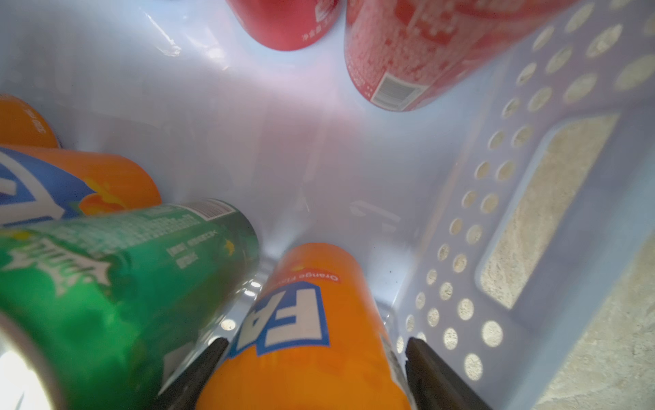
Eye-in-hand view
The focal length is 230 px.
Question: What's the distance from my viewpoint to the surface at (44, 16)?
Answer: 13.8 cm

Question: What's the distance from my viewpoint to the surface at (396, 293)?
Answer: 15.7 cm

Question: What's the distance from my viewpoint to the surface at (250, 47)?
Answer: 13.5 cm

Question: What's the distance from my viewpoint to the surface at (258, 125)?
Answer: 14.3 cm

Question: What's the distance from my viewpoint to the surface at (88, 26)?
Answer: 13.7 cm

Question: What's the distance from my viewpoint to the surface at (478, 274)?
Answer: 10.4 cm

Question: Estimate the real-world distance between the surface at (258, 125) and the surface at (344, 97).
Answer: 5.5 cm

